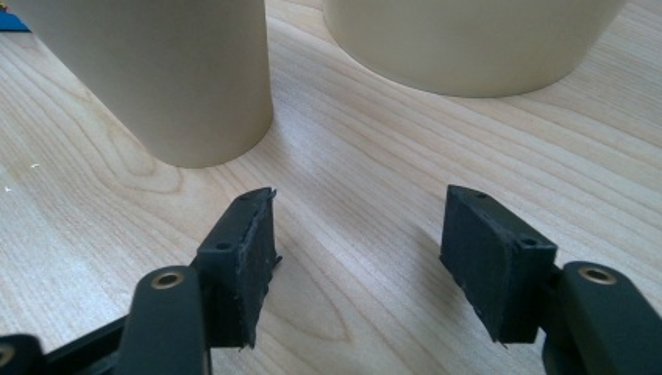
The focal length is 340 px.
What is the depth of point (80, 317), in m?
0.10
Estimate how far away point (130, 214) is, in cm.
11.6
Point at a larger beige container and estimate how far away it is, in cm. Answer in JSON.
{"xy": [456, 47], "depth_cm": 12.6}
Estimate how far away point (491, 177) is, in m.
0.12
